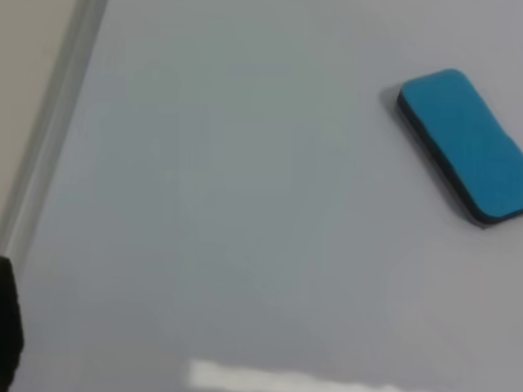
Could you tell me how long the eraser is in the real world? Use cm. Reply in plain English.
Approximately 8.3 cm.
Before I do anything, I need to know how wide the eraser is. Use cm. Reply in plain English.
About 3.6 cm, judging by the image.
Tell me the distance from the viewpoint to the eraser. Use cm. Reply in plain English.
30.8 cm from the camera.
